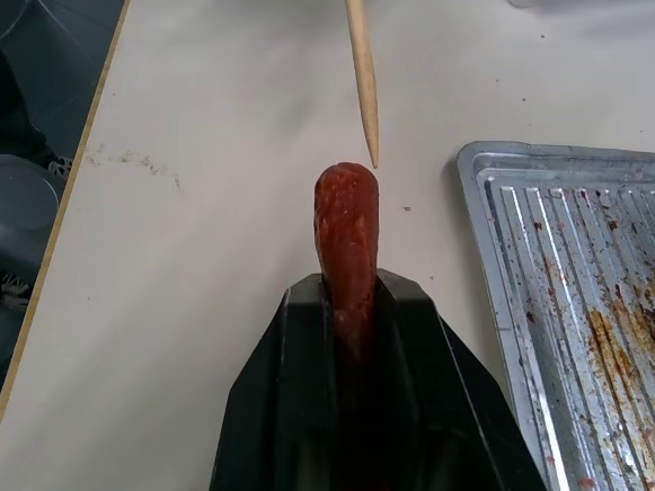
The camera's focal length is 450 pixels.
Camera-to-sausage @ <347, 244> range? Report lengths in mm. 81 mm
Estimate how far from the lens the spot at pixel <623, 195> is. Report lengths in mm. 220 mm
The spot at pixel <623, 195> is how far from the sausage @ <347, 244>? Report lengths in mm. 202 mm
